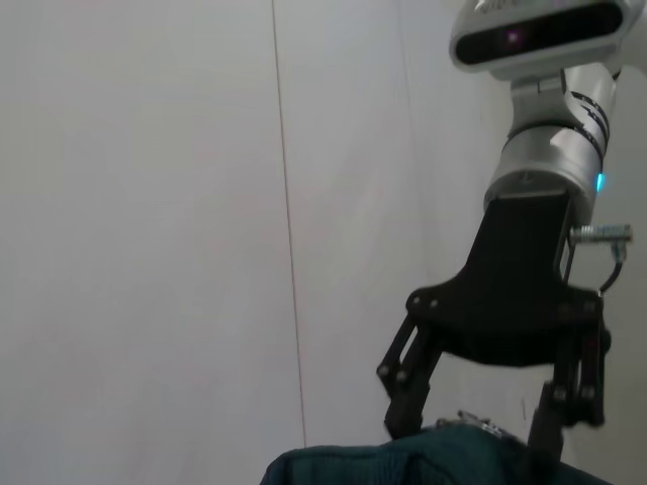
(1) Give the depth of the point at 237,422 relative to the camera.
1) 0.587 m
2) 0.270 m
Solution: 1
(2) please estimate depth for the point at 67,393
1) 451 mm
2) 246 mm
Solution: 1
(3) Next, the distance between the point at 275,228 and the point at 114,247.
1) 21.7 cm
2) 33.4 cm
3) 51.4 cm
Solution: 1
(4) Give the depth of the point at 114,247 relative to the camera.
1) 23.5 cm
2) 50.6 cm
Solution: 2
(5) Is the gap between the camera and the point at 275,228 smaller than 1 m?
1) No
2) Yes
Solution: 2
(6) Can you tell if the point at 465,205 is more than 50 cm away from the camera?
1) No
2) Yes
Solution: 2
